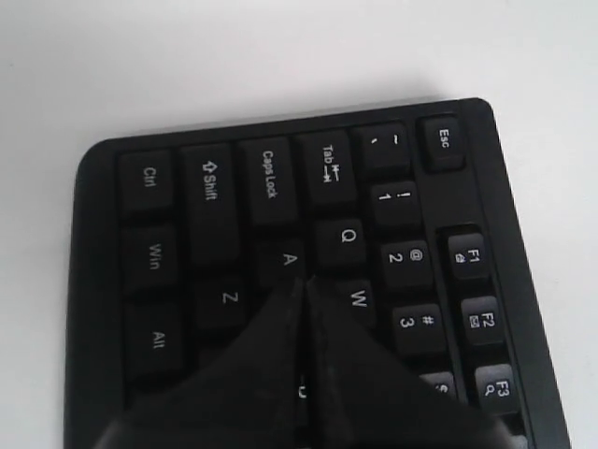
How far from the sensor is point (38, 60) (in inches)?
6.76

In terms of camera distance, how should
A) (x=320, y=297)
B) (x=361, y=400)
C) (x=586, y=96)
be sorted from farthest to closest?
(x=586, y=96)
(x=320, y=297)
(x=361, y=400)

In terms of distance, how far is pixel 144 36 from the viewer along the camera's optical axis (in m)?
0.18

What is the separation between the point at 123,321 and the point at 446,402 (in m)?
0.10

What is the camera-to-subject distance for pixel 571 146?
17.2 centimetres

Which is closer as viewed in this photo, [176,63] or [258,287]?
[258,287]

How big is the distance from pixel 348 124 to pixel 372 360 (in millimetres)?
93

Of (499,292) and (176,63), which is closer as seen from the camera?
(499,292)

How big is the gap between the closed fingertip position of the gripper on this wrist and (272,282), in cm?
2.3

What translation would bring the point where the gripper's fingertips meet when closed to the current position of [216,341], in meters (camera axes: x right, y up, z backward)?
(-0.025, -0.006, -0.015)

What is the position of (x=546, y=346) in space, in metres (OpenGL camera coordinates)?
(0.074, -0.042, -0.138)

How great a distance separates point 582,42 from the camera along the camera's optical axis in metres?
0.18

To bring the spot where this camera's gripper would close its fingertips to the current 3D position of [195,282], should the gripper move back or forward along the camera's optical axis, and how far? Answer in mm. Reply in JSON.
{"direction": "forward", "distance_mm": 18}

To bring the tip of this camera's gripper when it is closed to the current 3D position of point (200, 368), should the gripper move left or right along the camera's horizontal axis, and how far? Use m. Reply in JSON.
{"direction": "left", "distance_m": 0.030}

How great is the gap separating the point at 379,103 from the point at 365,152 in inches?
1.39

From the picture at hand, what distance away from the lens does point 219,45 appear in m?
0.18

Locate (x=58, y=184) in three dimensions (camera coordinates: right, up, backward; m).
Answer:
(-0.083, 0.007, -0.161)

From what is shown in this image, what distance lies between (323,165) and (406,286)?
0.148 feet

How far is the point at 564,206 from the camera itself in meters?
0.17

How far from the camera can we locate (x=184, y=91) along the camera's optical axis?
17.1 cm

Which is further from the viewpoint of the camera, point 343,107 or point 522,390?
point 343,107

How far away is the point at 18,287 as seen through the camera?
5.99 inches

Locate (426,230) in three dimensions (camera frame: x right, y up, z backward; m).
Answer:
(0.040, -0.008, -0.144)

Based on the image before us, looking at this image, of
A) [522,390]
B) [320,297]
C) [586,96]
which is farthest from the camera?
[586,96]

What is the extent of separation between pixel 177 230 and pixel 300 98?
6.9cm

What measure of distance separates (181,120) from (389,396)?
0.13 m

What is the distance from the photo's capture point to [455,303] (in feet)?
0.46
